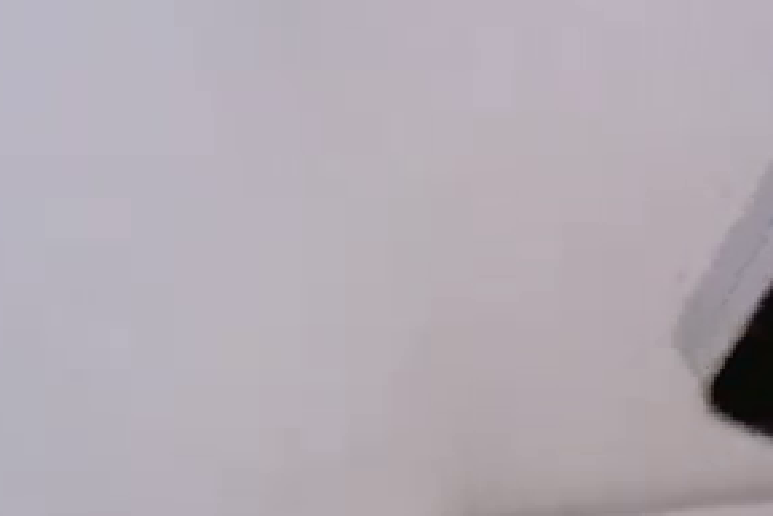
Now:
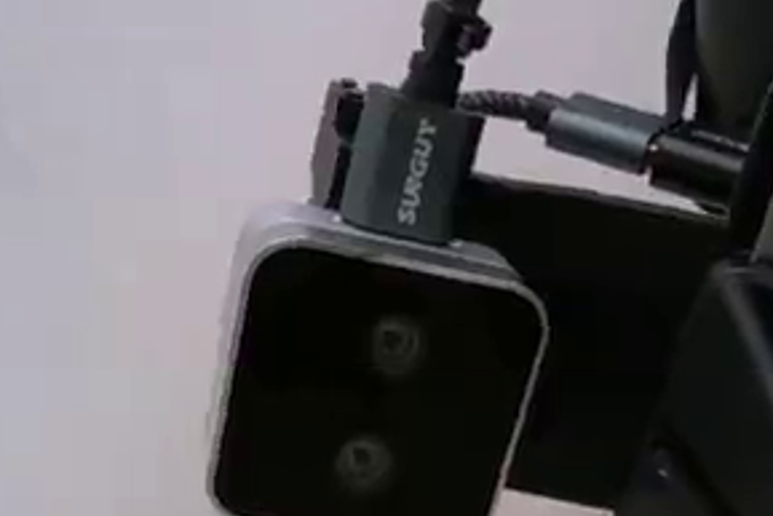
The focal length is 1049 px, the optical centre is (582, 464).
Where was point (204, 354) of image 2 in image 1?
[455, 237]
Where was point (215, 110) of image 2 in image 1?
[520, 7]
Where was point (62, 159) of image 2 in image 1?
[371, 27]
